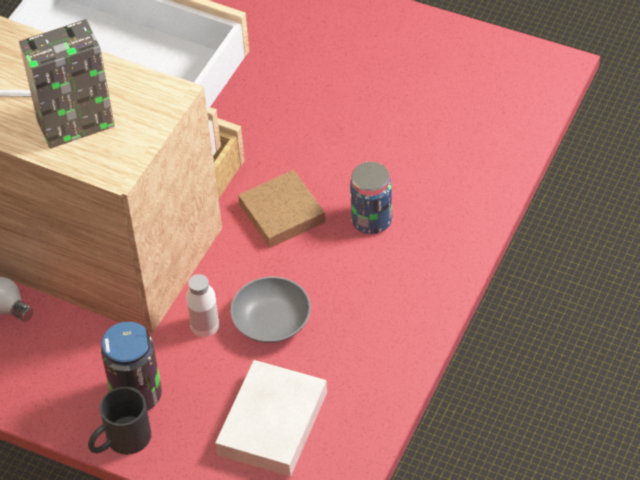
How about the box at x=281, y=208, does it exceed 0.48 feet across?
No

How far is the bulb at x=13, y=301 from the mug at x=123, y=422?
Approximately 0.9 feet

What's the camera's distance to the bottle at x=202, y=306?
Approximately 9.7 feet

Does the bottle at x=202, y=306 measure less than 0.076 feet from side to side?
No

